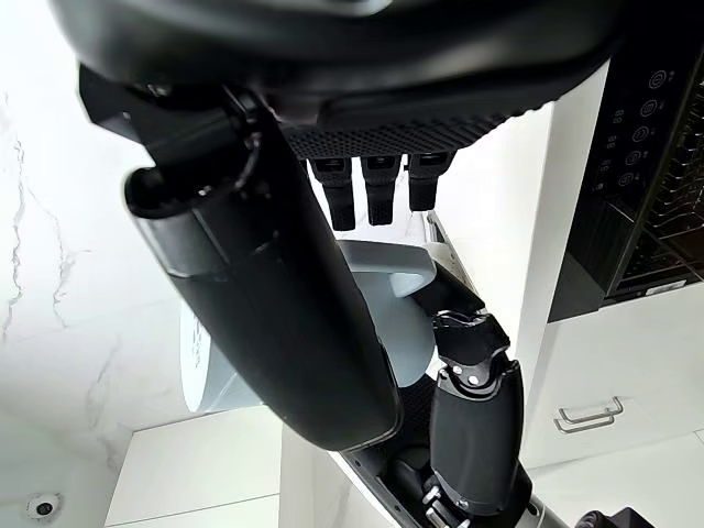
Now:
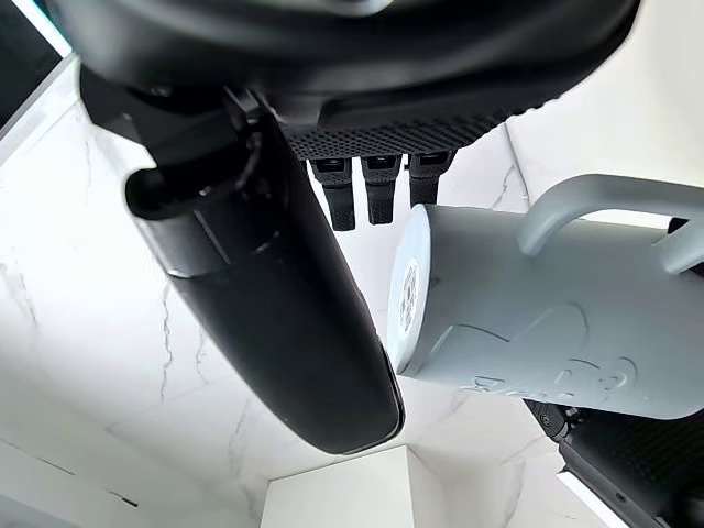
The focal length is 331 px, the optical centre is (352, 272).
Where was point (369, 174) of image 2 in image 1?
on the gripper
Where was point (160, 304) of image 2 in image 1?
[10, 228]
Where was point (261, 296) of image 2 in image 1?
on the gripper
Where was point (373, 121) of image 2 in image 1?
on the gripper
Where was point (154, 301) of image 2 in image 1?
[4, 225]
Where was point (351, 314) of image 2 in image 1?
on the gripper
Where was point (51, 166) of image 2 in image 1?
out of view
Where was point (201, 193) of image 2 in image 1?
on the gripper
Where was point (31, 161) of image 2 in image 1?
out of view
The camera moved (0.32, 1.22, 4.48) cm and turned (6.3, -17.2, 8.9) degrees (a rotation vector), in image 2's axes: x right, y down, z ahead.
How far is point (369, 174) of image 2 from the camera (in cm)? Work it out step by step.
Match in image 1: it moves with the camera, so can't triangulate
Depth by eye ≈ 13.6 cm
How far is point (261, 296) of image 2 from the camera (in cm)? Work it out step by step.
Match in image 1: it moves with the camera, so can't triangulate
Depth by eye ≈ 6.2 cm
